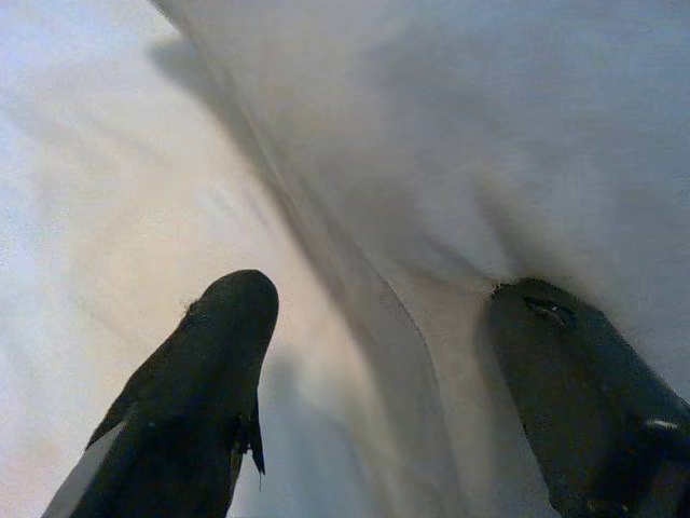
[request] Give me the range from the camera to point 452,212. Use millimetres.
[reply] Somewhere near 102 millimetres.
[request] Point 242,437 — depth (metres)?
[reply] 0.08 metres from the camera.
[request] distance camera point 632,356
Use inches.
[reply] About 3 inches.
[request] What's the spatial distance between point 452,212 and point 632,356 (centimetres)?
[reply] Roughly 5 centimetres.
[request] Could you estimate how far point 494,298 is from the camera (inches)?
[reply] Somewhere near 4 inches.
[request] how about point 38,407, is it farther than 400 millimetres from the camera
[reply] no
